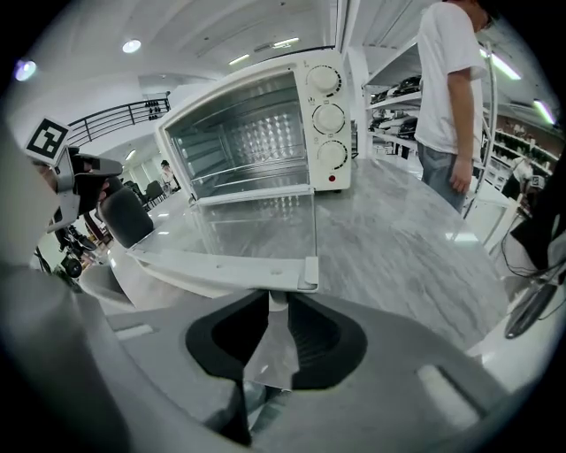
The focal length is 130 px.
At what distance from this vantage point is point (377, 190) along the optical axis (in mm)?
268

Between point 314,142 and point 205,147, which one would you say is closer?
point 314,142

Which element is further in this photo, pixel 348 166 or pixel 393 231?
pixel 348 166

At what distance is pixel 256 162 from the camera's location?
0.483 meters

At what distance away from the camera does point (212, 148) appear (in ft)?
1.285

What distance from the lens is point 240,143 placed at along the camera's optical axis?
442 mm

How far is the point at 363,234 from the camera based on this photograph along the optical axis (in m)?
0.181

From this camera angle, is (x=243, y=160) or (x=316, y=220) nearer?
(x=316, y=220)

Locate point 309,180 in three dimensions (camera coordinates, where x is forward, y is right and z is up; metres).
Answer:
(0.261, 0.059, 0.090)

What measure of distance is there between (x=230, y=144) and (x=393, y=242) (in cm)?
56.1

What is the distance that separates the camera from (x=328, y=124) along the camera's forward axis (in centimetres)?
18.4

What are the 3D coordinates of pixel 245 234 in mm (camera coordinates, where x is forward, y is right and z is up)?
(240, -65, -17)

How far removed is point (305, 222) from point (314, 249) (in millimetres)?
62

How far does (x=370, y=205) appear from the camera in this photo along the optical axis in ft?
0.756

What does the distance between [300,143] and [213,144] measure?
295 mm

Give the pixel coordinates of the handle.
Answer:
[221,271]

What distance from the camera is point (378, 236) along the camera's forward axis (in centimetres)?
17.1

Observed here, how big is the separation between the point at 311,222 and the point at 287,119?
0.354 meters
